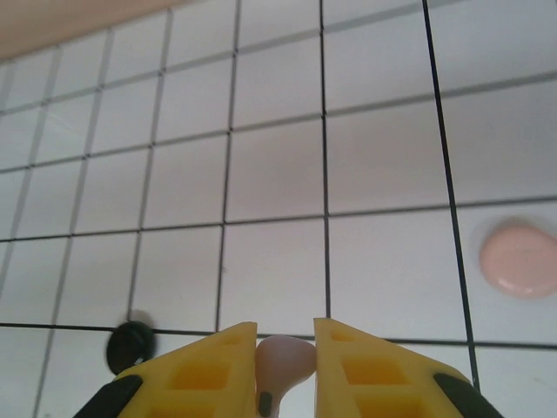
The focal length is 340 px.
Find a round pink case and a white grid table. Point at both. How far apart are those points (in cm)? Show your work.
Round pink case: at (520, 259), depth: about 22.5 cm
White grid table: at (278, 173), depth: about 32.6 cm
Offset across the image: about 17.3 cm
Depth offset = 32.6 - 22.5 = 10.1 cm
Distance = sqrt(offset across the image^2 + depth offset^2) = sqrt(17.3^2 + 10.1^2) = 20.0 cm
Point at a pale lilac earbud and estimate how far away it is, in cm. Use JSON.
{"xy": [284, 359], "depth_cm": 9.1}
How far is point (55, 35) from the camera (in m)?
0.531
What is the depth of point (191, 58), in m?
0.410
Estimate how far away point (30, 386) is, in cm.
35.4
